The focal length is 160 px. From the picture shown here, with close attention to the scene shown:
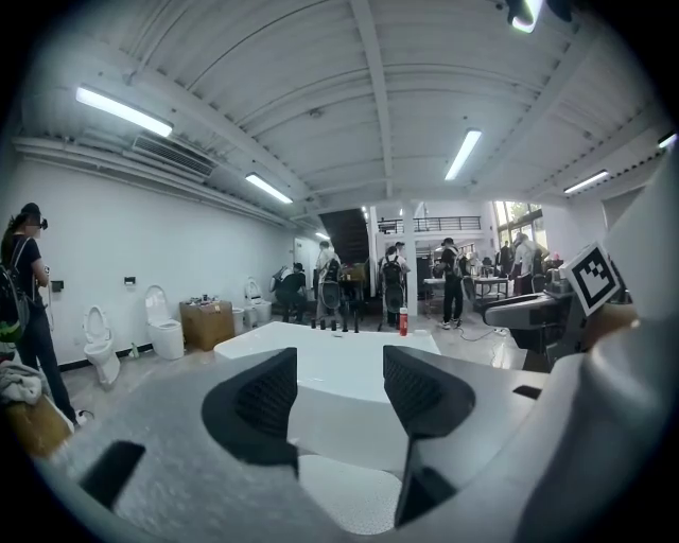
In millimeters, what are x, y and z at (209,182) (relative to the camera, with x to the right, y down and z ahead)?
(-2550, -1709, 2387)

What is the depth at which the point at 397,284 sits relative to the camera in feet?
8.402

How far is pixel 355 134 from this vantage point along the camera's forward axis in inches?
69.92

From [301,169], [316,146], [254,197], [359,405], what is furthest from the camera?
[254,197]

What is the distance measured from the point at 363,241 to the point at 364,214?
0.882 m

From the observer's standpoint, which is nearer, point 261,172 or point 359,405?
point 359,405

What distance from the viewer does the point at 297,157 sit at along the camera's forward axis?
7.266 feet

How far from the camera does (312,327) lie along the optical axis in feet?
4.615

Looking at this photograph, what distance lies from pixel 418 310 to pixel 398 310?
1.315m

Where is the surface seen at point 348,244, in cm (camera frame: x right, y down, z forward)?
(26.9, -84.1, 516.2)

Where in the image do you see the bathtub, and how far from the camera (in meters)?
[330,377], 0.713 meters

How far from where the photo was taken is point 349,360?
0.886m

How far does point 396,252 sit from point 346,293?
1.644m

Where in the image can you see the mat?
(340, 493)

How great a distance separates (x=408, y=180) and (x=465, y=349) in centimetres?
324.2

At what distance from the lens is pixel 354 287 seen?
12.648ft

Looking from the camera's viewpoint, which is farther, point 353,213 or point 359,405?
point 353,213

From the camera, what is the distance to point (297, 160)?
2299 millimetres

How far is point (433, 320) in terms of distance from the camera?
2.873 metres
